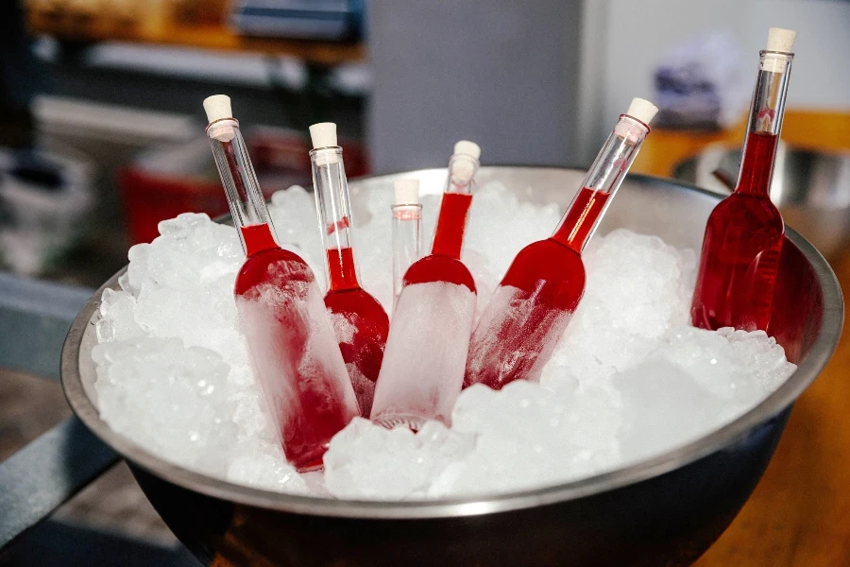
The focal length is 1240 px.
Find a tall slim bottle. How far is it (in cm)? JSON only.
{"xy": [280, 310], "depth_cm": 86.8}
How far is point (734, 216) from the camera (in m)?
0.965
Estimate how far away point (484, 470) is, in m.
0.743
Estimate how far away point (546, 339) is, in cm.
91.0
